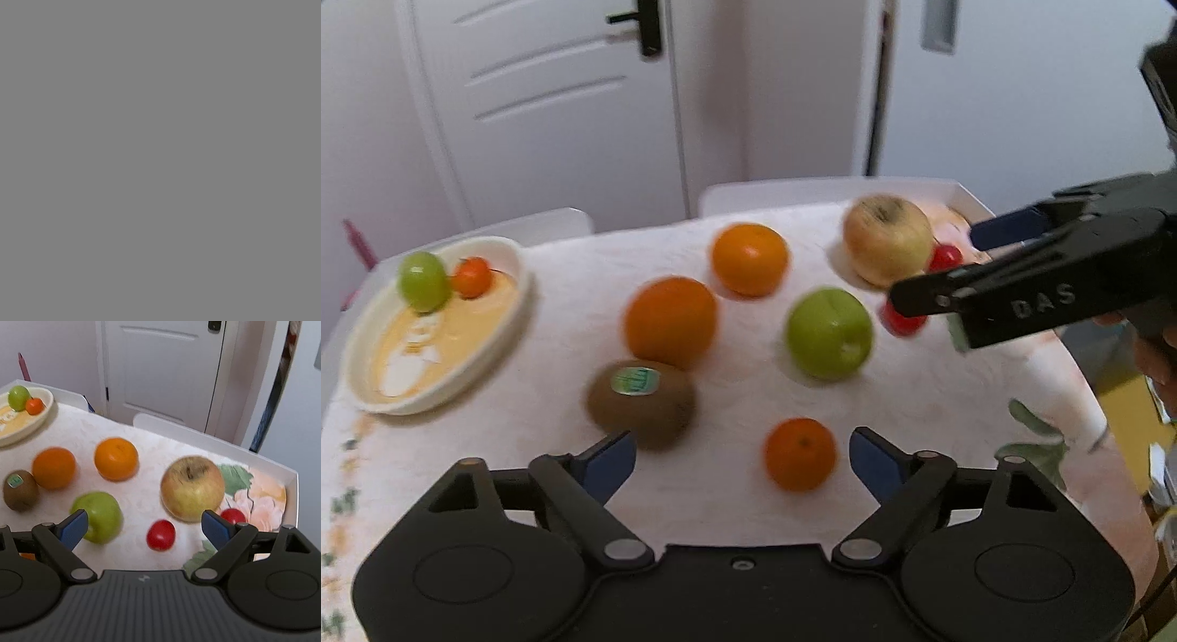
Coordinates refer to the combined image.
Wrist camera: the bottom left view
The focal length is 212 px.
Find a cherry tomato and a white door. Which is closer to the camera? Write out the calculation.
Cherry tomato: at (160, 534), depth ≈ 20.5 cm
White door: at (157, 353), depth ≈ 112.1 cm
Comparison: 20.5 < 112.1
Answer: cherry tomato
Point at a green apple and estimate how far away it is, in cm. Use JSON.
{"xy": [99, 516], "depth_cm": 19.4}
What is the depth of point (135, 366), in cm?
124.9
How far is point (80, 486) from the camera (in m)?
0.27
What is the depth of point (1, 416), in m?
0.39
